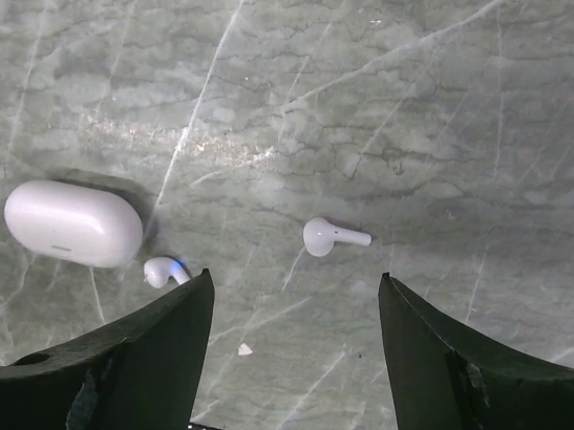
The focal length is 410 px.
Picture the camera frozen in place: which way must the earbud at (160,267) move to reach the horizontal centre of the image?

right

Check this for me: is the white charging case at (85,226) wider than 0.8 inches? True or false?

true

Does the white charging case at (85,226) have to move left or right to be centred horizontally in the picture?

right

